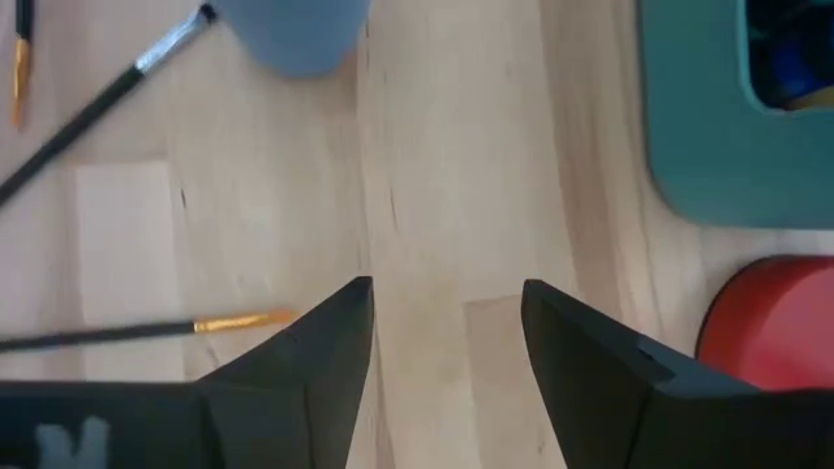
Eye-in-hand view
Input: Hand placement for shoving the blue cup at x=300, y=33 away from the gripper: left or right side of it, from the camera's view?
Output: right
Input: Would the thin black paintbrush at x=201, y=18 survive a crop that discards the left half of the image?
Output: no
